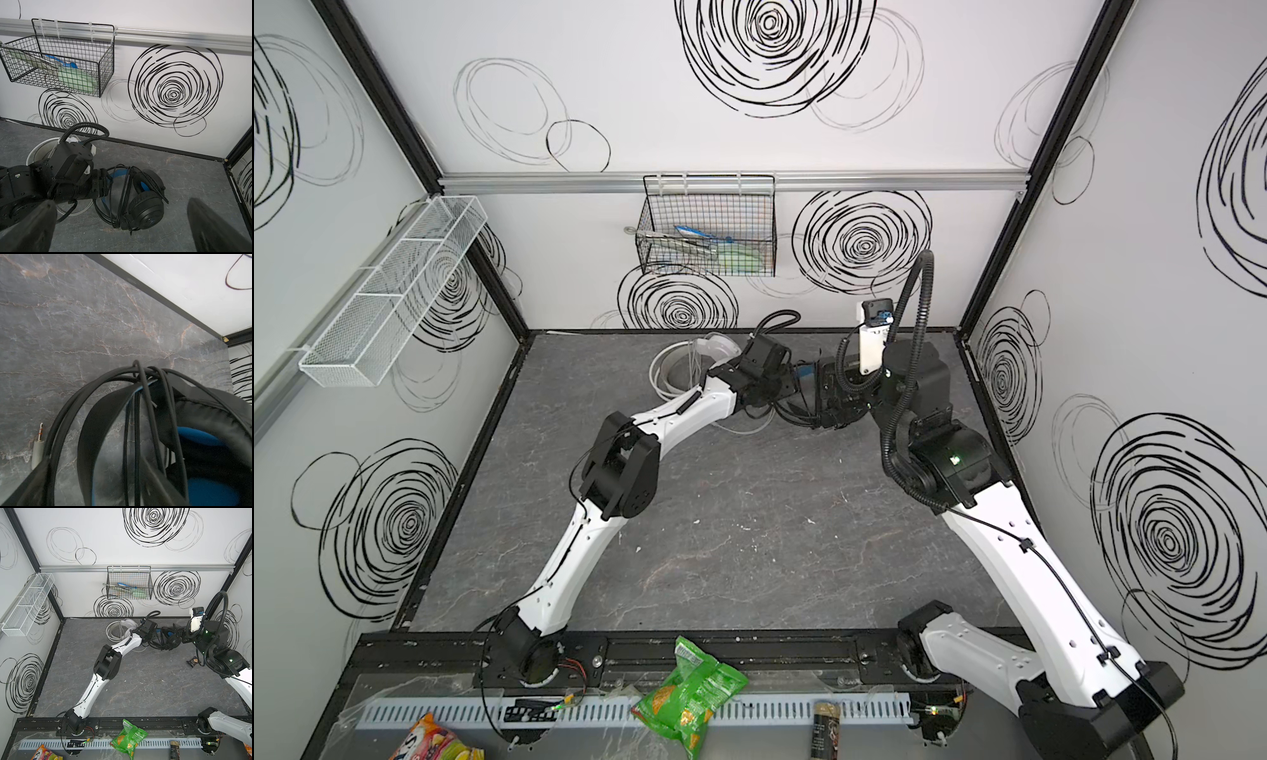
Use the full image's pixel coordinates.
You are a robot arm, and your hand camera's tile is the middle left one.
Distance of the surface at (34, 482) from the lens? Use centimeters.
6.0
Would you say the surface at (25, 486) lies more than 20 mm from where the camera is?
yes
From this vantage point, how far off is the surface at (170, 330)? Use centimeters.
28.6
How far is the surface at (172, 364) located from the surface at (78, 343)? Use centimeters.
18.0
